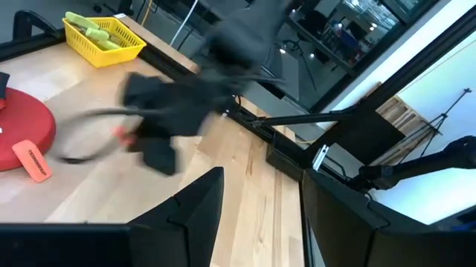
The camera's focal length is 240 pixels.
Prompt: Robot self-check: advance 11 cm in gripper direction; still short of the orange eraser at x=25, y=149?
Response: yes

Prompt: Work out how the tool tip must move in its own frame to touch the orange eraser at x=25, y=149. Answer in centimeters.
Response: Move 30.1 cm to the left, 7.1 cm down and 19.8 cm forward.

